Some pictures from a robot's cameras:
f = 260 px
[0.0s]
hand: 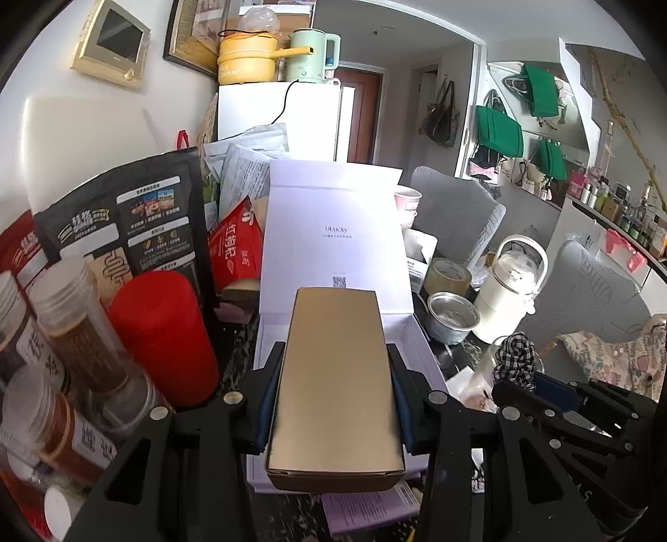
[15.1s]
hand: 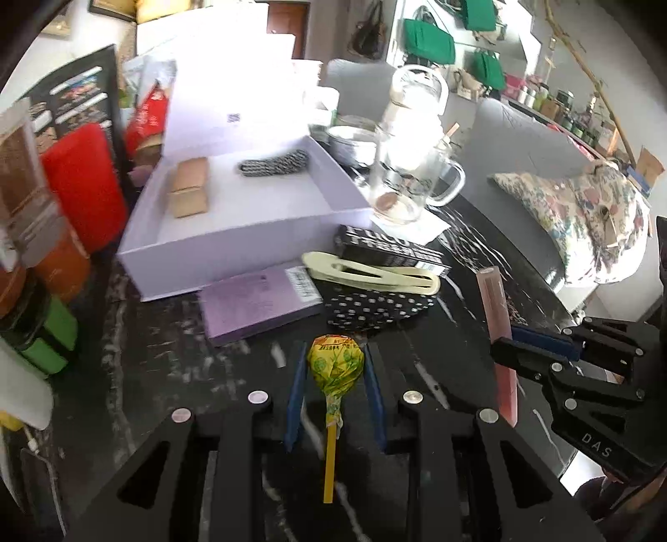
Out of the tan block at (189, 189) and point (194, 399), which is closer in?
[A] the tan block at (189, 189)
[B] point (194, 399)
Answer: [B] point (194, 399)
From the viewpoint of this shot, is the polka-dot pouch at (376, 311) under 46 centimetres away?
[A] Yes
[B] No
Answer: [A] Yes
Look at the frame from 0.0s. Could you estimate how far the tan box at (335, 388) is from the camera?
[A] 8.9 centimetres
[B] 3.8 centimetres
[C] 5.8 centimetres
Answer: [A] 8.9 centimetres
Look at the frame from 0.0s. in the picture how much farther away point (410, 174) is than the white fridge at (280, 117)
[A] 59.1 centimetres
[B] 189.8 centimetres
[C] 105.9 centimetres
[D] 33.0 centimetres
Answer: [B] 189.8 centimetres
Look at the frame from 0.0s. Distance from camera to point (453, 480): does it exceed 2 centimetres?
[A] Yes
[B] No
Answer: [A] Yes
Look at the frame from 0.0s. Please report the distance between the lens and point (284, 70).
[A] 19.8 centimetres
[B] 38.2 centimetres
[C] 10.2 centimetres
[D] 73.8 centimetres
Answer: [D] 73.8 centimetres
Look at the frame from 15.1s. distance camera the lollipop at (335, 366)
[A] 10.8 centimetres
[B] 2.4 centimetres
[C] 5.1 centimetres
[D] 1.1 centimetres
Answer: [A] 10.8 centimetres
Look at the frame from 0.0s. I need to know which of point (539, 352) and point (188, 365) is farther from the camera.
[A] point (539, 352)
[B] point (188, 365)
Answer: [A] point (539, 352)
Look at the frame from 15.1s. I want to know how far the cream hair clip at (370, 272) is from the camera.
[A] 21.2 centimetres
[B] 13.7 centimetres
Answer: [A] 21.2 centimetres
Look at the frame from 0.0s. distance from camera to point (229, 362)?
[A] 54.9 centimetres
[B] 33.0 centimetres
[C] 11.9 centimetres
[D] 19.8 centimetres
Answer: [B] 33.0 centimetres
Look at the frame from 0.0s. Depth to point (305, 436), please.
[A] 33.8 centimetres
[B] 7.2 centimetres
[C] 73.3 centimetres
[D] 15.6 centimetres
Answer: [B] 7.2 centimetres
